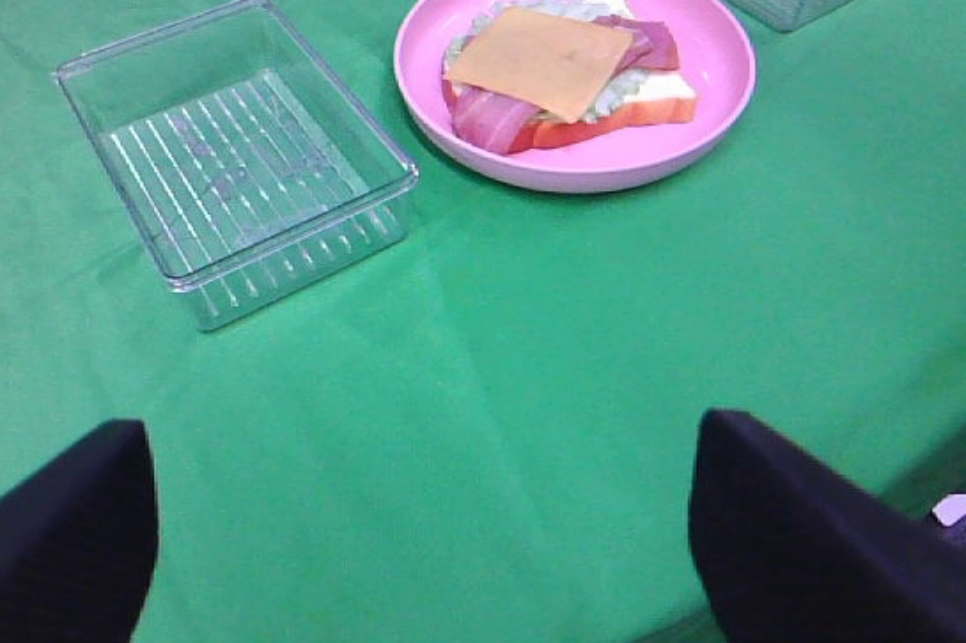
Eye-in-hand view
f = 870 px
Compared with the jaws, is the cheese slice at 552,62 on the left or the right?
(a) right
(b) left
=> (a) right
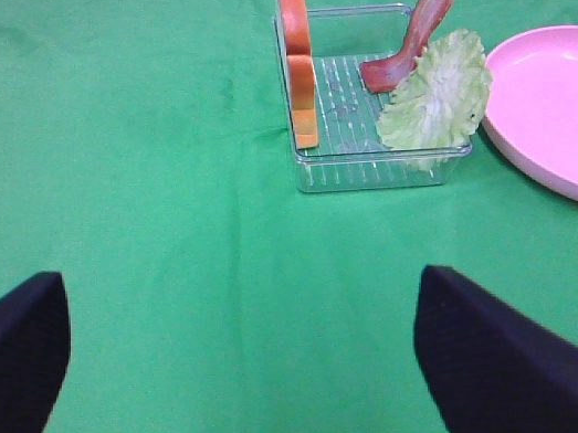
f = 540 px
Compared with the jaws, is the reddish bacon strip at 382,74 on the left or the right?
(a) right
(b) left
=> (a) right
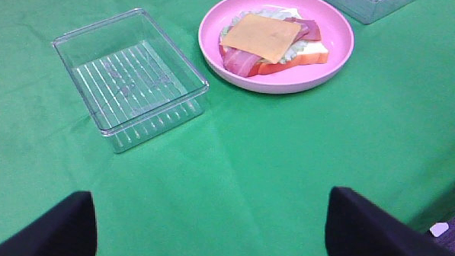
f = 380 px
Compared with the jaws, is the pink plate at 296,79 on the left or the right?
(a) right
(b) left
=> (a) right
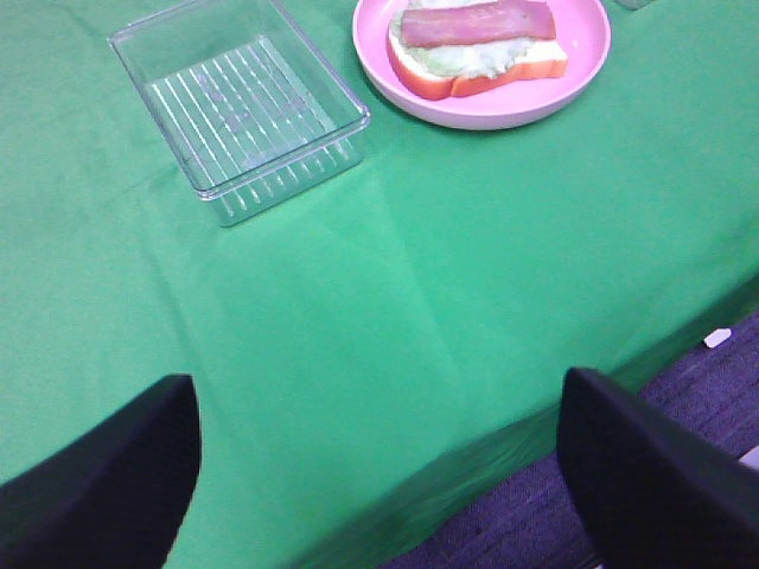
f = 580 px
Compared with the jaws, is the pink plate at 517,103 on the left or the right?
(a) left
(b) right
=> (b) right
